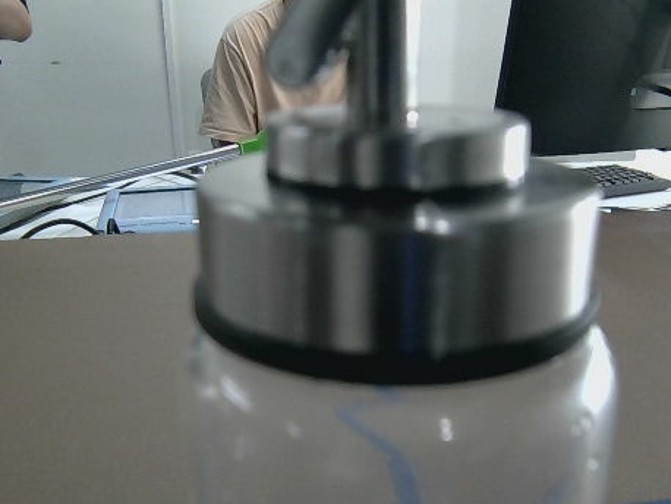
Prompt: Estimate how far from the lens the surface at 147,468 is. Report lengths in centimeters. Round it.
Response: 30 centimeters

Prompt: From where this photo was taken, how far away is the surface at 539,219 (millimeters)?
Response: 121 millimeters

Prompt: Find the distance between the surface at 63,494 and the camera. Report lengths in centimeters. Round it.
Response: 28 centimeters

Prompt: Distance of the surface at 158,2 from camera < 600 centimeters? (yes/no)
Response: yes

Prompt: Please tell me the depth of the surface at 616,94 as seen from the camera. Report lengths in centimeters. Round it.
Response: 76 centimeters

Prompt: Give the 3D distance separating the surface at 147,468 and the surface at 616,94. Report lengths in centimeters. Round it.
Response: 67 centimeters

